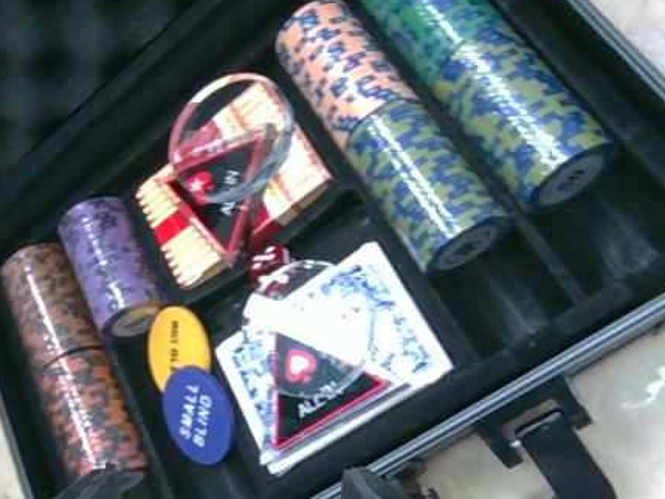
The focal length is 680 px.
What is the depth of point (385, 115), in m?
0.278
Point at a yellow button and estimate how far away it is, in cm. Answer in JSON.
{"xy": [177, 344], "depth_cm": 33.0}
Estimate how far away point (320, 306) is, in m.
0.293
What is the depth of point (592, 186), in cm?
26.4
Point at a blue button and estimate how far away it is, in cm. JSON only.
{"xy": [197, 414], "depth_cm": 31.7}
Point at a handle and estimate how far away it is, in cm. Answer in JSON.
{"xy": [571, 495], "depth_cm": 23.8}
